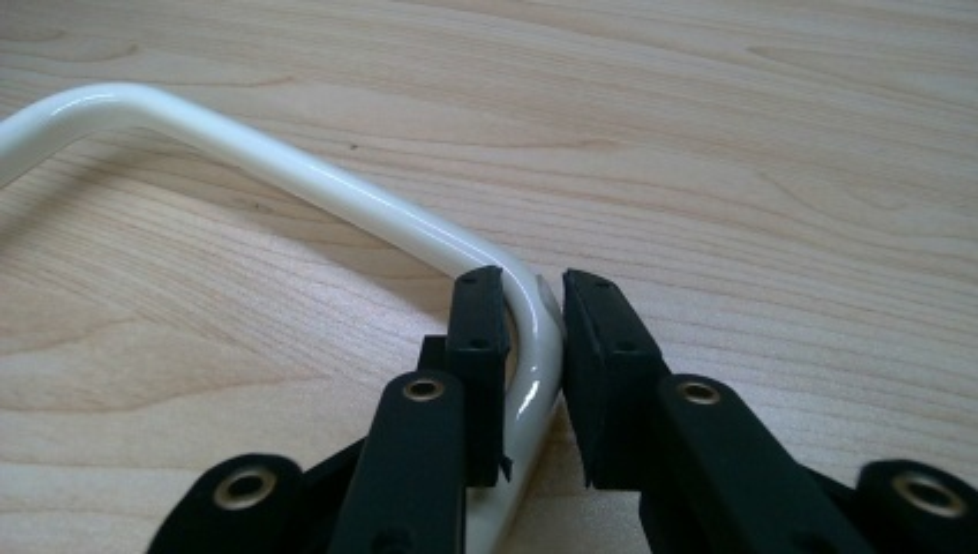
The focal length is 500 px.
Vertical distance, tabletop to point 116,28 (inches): 0.0
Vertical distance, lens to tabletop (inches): 4.5
